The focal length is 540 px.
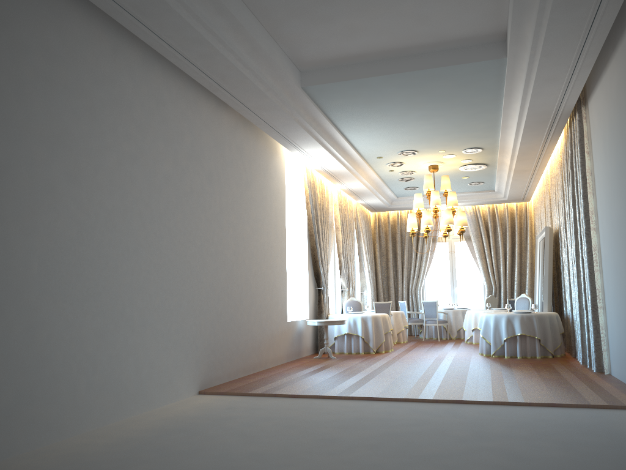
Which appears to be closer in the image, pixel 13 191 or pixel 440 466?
pixel 440 466

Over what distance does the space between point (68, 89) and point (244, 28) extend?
82.9 inches

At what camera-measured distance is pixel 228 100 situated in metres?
7.83

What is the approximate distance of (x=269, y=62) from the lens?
23.3 ft

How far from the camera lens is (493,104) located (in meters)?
8.96

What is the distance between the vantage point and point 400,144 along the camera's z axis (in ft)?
36.6

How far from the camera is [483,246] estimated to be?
16960 mm

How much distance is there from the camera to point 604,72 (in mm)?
7256

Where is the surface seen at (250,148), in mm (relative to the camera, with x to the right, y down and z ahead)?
(-1063, -1481, 9284)

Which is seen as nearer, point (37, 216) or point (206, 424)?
point (37, 216)

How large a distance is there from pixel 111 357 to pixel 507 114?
737cm

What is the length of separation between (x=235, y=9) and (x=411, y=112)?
416cm

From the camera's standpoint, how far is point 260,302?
9324mm

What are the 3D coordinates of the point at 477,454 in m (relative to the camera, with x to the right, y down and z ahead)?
(1.26, 1.68, 4.16)

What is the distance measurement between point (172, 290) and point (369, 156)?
6642 mm

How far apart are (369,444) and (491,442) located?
1006mm

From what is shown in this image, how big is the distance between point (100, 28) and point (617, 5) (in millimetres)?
5310

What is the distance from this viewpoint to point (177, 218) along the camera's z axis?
6.91m

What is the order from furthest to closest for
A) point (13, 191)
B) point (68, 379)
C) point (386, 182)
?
point (386, 182) > point (68, 379) > point (13, 191)

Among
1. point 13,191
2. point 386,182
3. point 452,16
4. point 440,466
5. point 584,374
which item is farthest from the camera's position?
point 386,182

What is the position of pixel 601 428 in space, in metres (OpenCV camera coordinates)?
(2.61, 1.75, 4.91)

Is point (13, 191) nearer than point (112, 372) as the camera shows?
Yes

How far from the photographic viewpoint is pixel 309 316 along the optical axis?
11.8 meters
